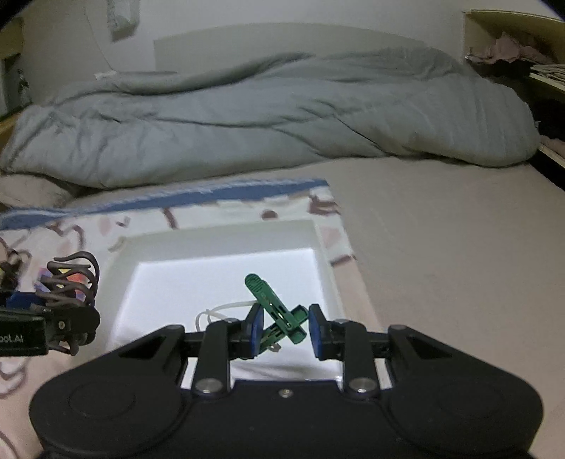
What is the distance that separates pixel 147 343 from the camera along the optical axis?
0.075 m

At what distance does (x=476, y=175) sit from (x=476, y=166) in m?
0.074

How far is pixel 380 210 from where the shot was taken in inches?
17.62

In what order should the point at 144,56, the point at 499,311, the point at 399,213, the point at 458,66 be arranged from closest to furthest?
the point at 499,311 → the point at 399,213 → the point at 458,66 → the point at 144,56

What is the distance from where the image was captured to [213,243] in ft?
1.141

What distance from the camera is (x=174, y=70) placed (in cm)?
83.8

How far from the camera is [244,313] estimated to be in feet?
0.936

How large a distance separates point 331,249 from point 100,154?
0.622 meters

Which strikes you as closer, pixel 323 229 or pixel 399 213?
pixel 323 229

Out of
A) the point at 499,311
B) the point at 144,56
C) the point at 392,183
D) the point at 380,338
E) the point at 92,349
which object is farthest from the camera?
the point at 144,56

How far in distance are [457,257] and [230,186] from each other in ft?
1.419

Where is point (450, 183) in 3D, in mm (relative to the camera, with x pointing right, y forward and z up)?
(382, 522, 143)

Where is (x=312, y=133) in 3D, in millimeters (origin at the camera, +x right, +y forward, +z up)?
(56, 565, 254)

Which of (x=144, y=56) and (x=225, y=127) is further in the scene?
(x=144, y=56)

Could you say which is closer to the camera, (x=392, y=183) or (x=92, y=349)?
(x=92, y=349)

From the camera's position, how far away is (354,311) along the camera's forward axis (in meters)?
0.258

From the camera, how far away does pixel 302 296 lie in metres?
0.302

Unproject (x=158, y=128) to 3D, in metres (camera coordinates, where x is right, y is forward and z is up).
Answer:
(-0.330, 0.561, 0.293)

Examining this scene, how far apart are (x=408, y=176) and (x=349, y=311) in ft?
1.373

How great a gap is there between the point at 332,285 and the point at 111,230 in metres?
0.382

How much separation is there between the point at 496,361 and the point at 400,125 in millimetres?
554

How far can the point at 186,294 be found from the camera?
0.307 metres

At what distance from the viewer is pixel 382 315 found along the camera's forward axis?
0.289 metres
